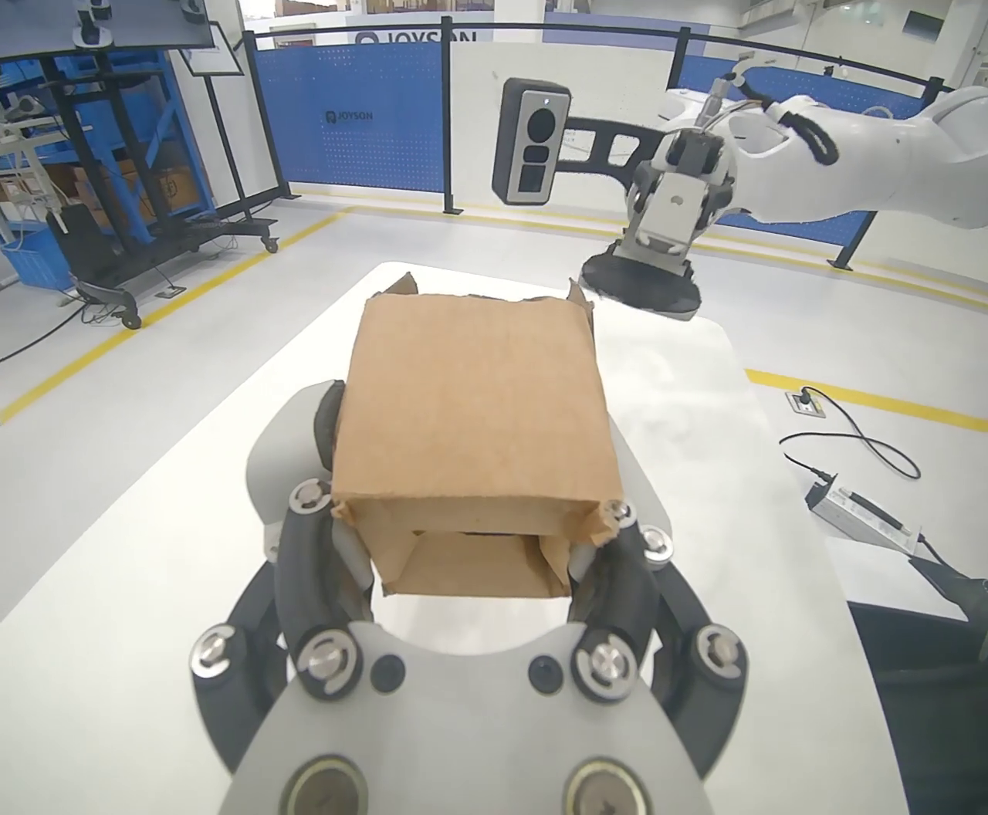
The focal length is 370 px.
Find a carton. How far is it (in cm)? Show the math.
Pixel: (475, 459)
Opposite edges: (337, 431), (611, 441)
Size in pixels = √((611 - 337)² + (441 - 431)²) = 274 px
Real size ≈ 6.9 cm
Distance from the camera = focal length · real size / size in pixels = 370 · 6.9 / 274 = 9.3 cm
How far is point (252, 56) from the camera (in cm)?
246.4
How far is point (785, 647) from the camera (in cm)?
24.3
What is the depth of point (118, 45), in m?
1.282
